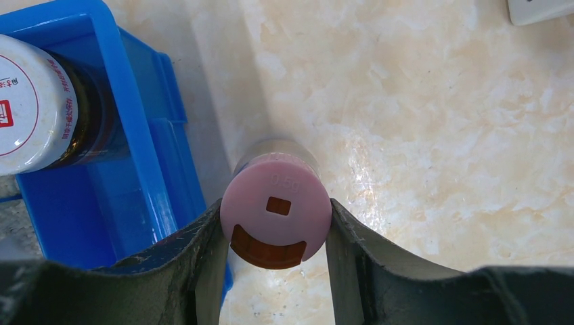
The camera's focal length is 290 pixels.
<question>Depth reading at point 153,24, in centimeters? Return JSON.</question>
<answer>{"estimate_cm": 21.8}</answer>
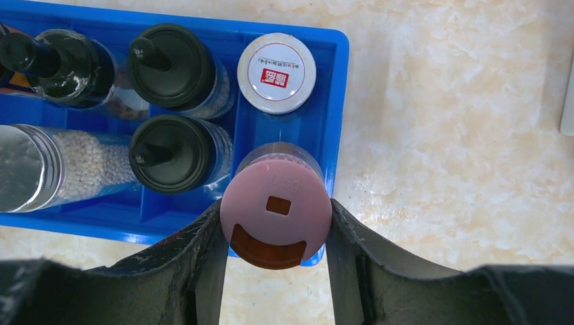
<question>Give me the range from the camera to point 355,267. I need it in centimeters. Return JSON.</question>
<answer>{"estimate_cm": 8.1}</answer>
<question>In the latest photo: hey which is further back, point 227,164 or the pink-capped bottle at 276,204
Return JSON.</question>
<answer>{"estimate": "point 227,164"}</answer>
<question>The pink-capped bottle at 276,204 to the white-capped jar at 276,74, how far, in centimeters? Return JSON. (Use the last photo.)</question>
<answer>{"estimate_cm": 13.8}</answer>
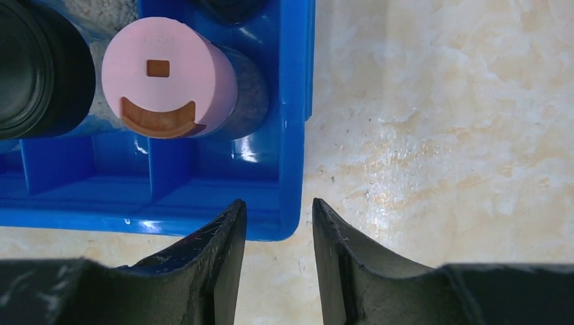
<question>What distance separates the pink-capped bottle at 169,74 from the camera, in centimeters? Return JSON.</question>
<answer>{"estimate_cm": 11.3}</answer>
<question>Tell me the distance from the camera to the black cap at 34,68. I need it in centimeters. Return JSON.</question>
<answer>{"estimate_cm": 11.5}</answer>
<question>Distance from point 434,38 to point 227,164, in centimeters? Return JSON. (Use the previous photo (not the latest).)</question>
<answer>{"estimate_cm": 25.8}</answer>
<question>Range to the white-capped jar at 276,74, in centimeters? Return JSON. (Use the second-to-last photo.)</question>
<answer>{"estimate_cm": 22.5}</answer>
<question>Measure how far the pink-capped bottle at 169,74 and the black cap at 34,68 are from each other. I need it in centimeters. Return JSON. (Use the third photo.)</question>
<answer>{"estimate_cm": 5.5}</answer>
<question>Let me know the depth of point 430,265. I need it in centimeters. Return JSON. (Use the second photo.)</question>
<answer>{"estimate_cm": 7.2}</answer>
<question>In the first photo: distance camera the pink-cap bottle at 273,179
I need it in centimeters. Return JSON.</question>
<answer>{"estimate_cm": 11.6}</answer>
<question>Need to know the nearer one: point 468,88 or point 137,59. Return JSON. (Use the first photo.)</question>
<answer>{"estimate": "point 137,59"}</answer>
